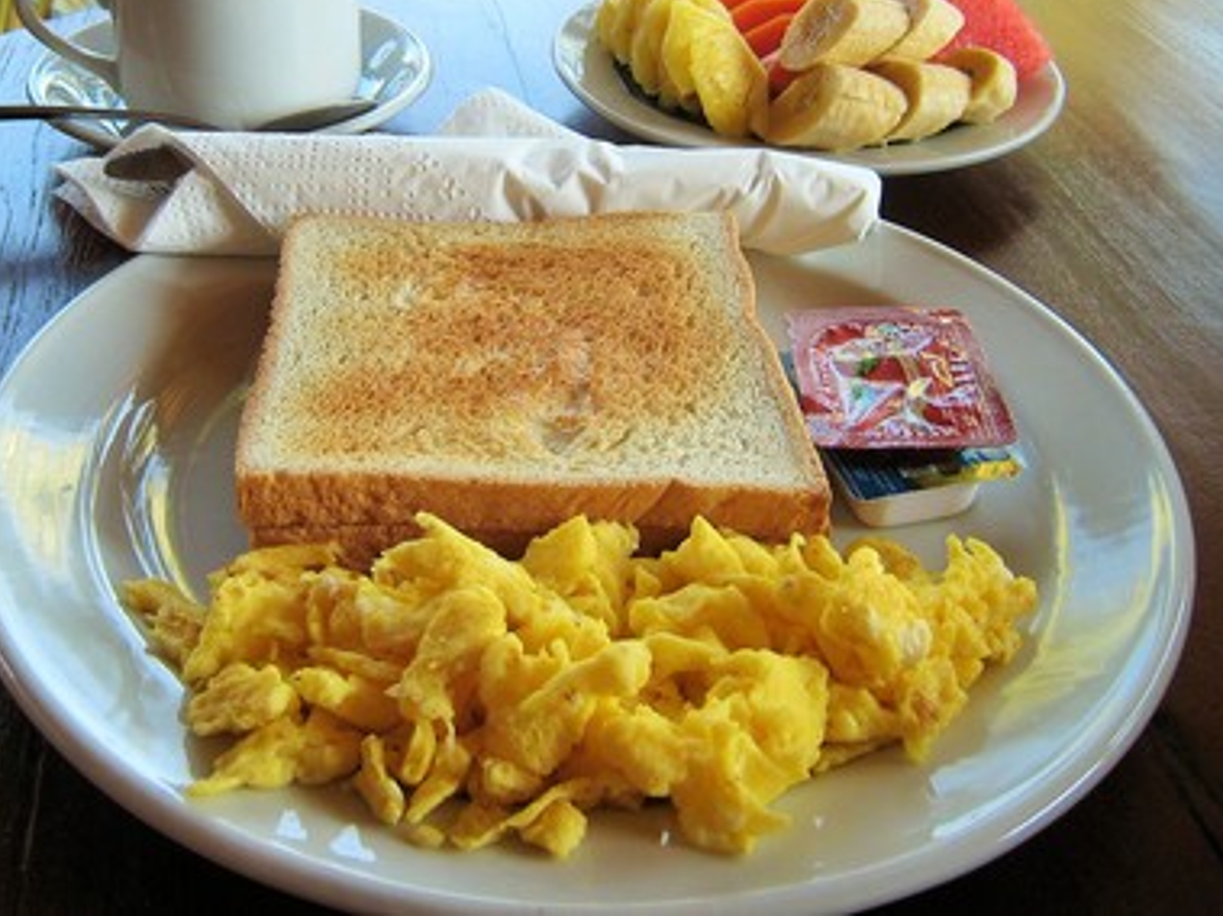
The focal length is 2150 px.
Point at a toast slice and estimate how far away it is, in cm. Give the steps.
Pixel: (521, 382)
Edges: (256, 382), (792, 395)
Size in pixels = sqrt((792 - 256)^2 + (395 - 382)^2) = 536 px
True size: about 12.2 cm
Distance from the camera = focal length * true size / size in pixels = 2150 * 12.2 / 536 = 48.9 cm
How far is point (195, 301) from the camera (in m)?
0.53
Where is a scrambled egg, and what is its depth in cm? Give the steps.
Pixel: (582, 672)
Edges: (188, 691), (1014, 646)
Size in pixels = sqrt((1014 - 188)^2 + (691 - 646)^2) = 827 px
True size: about 15.4 cm
Distance from the camera = focal length * true size / size in pixels = 2150 * 15.4 / 827 = 40.0 cm
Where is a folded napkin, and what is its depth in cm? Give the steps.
Pixel: (446, 182)
Edges: (59, 188), (872, 182)
Size in pixels = sqrt((872 - 59)^2 + (188 - 182)^2) = 813 px
True size: about 21.1 cm
Distance from the camera = focal length * true size / size in pixels = 2150 * 21.1 / 813 = 55.8 cm
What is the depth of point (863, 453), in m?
0.47
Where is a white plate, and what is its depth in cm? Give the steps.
Pixel: (882, 159)
Edges: (559, 75), (1030, 140)
Size in pixels = sqrt((1030 - 559)^2 + (140 - 75)^2) = 475 px
True size: about 13.8 cm
Distance from the camera = focal length * true size / size in pixels = 2150 * 13.8 / 475 = 62.5 cm
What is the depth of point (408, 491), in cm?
45.4
